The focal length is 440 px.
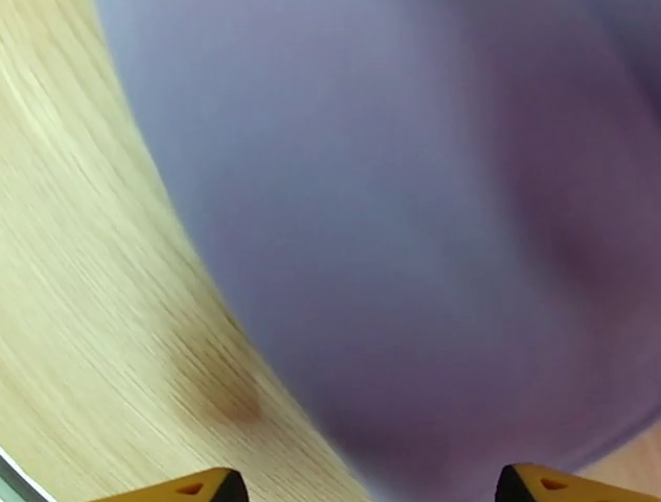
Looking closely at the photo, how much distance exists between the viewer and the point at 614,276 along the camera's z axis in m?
0.101

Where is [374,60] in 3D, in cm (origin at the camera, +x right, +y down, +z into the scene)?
(0.8, -3.9, 8.4)

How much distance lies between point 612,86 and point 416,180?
0.058 meters

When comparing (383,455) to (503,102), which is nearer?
(503,102)

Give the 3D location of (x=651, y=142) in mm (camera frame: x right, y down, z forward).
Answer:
(85, -31, 91)

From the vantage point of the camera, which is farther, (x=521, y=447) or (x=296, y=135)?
(x=521, y=447)

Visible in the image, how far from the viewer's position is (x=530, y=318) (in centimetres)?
10.3

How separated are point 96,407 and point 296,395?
0.190 feet

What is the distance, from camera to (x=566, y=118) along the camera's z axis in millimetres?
89

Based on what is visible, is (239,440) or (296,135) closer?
(296,135)

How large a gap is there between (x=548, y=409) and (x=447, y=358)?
4.1cm

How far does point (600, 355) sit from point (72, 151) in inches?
5.90

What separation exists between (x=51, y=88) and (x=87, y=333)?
6.1 cm

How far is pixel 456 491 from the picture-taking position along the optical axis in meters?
0.119

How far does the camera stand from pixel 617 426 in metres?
0.118

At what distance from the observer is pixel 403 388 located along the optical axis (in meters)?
0.106

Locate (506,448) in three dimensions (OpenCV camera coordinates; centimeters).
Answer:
(5.3, 5.9, 11.5)

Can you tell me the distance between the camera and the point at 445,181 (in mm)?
92

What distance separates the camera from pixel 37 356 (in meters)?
0.098

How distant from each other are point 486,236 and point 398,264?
0.070ft

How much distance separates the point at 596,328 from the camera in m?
0.105
